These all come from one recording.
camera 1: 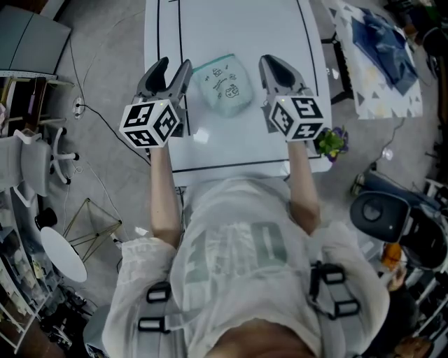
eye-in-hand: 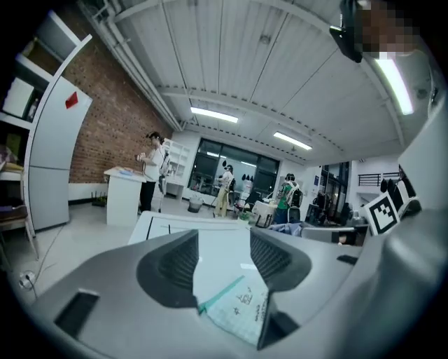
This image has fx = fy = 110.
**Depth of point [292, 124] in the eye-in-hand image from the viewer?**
Point [292, 124] in the eye-in-hand image sits about 2.11 meters away.

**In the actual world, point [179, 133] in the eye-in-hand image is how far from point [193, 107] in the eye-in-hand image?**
Around 1.86 meters.

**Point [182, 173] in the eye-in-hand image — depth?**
It's 3.58 meters away.

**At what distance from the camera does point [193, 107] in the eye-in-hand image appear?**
Roughly 2.17 meters.

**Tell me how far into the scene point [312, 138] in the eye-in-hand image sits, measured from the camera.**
It's roughly 2.21 meters from the lens.

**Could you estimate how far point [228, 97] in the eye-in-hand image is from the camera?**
The camera is 2.01 meters from point [228, 97] in the eye-in-hand image.

